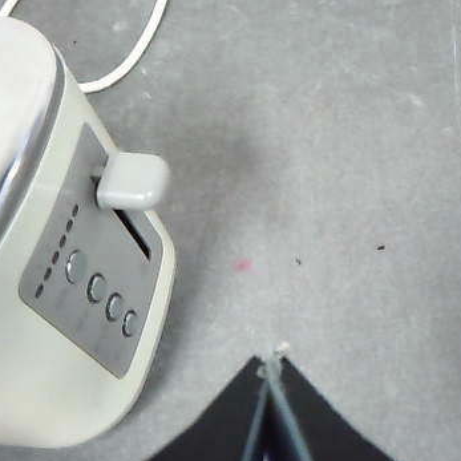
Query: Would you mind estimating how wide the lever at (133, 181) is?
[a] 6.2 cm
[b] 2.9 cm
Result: [b]
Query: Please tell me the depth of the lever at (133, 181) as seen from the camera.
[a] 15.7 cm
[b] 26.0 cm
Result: [b]
